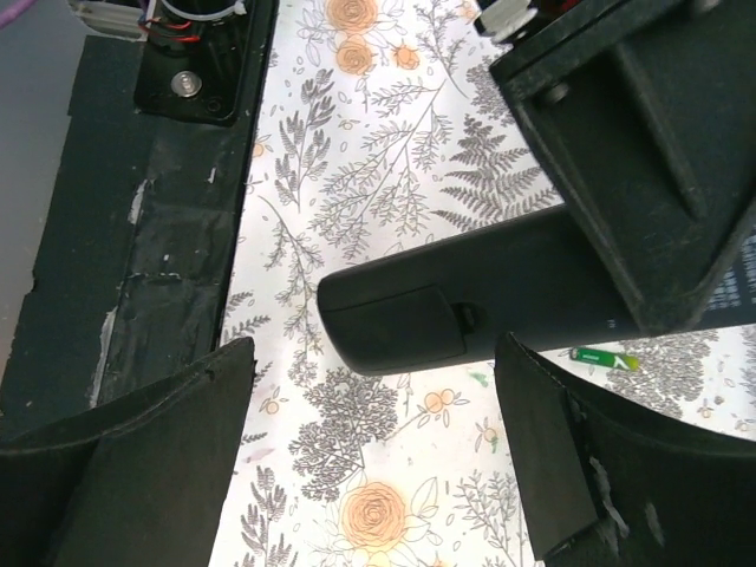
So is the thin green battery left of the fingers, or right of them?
right

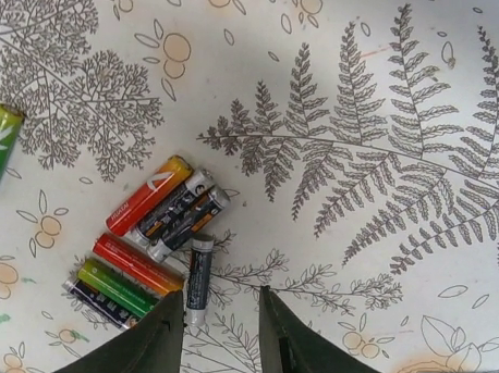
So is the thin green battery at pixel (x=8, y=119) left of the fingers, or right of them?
left

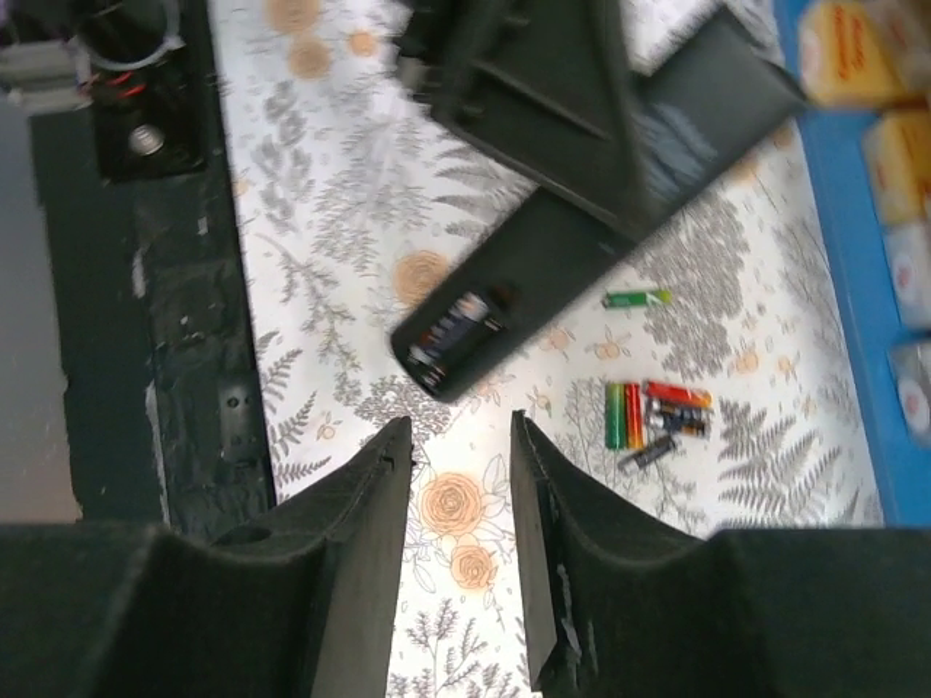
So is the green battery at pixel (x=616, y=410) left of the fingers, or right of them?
right

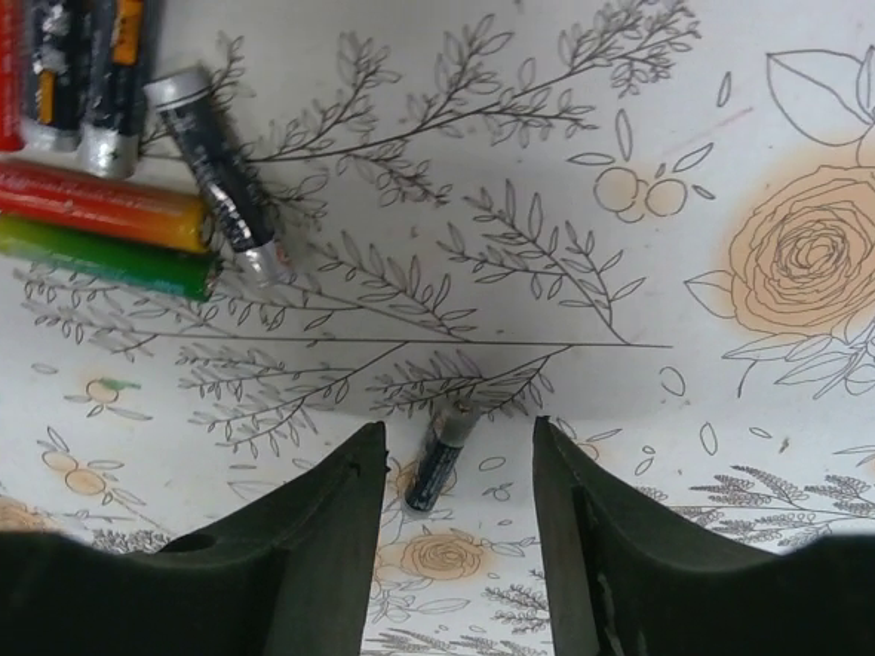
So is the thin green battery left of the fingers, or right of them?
left

